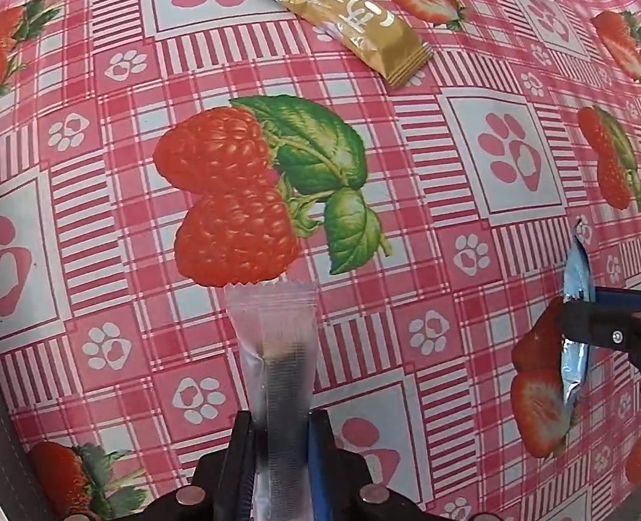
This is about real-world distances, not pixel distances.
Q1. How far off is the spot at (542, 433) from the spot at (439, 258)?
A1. around 11.2 cm

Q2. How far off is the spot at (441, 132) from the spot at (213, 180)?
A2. around 10.3 cm

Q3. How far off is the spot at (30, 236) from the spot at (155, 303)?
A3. around 6.1 cm

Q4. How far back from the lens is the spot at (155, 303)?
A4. around 12.6 cm

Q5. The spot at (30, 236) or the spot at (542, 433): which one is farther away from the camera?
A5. the spot at (542, 433)

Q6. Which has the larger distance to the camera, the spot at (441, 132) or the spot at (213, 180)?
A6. the spot at (441, 132)

